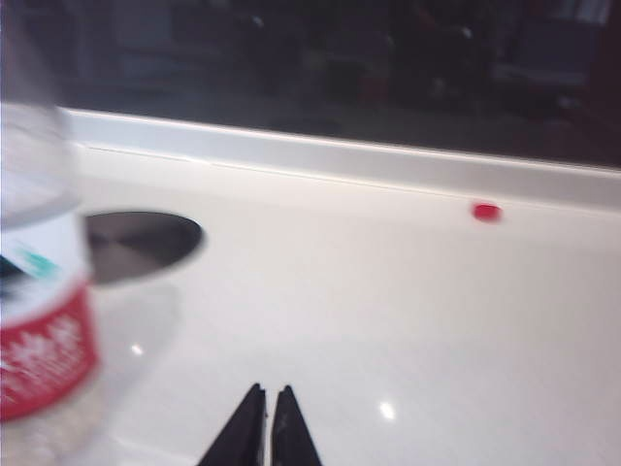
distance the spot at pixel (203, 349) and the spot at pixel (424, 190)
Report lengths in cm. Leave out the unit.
43.0
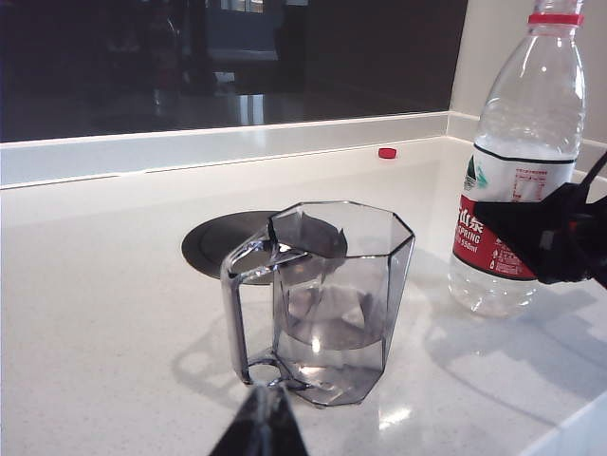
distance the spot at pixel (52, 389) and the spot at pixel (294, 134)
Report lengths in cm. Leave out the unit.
59.3
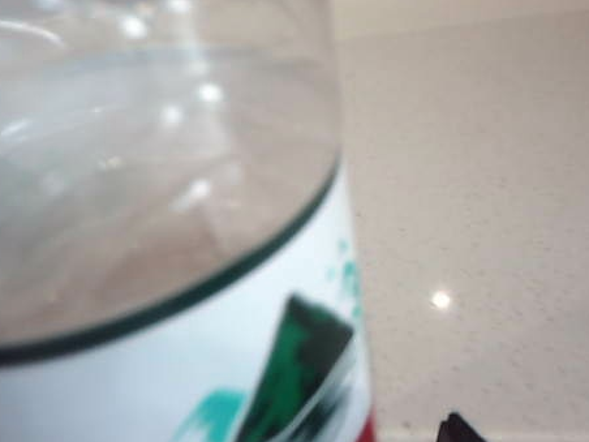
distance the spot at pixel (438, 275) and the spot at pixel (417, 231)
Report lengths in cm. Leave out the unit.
2.9
